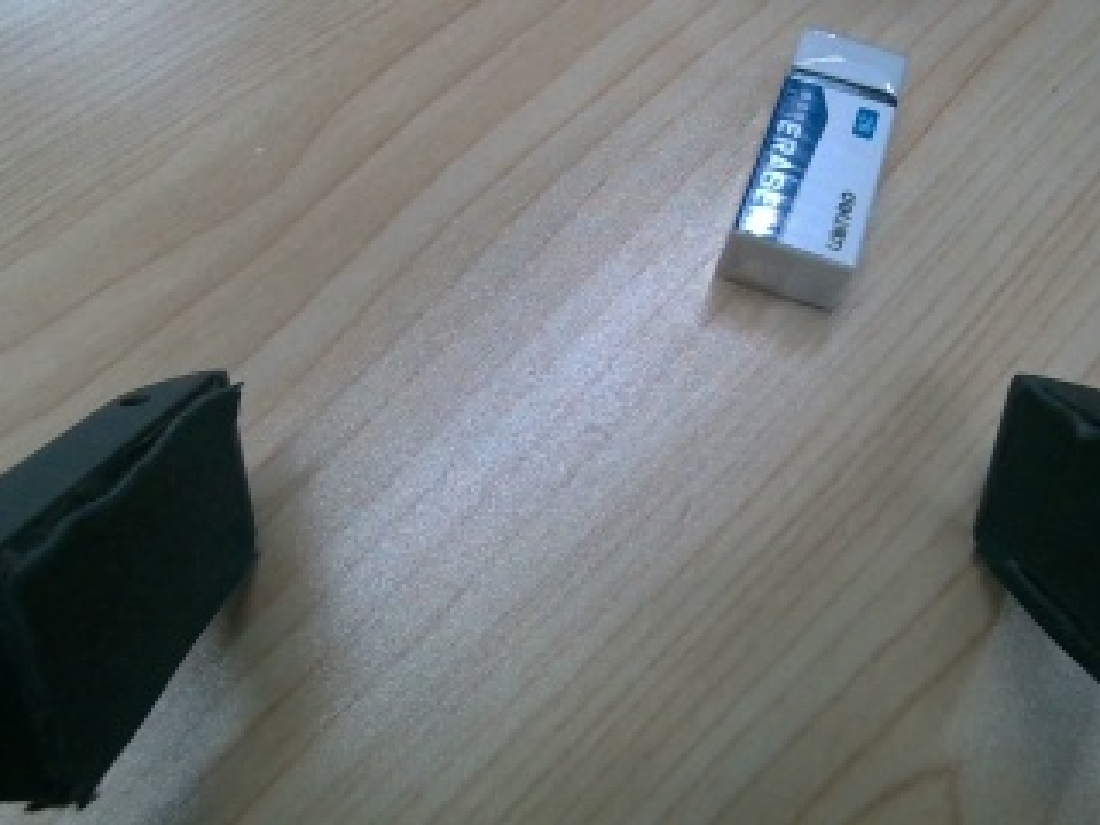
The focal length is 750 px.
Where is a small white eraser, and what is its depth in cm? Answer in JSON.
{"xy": [792, 249], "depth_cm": 10.0}
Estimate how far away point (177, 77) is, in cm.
12.5
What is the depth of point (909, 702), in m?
0.089
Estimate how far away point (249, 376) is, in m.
0.104
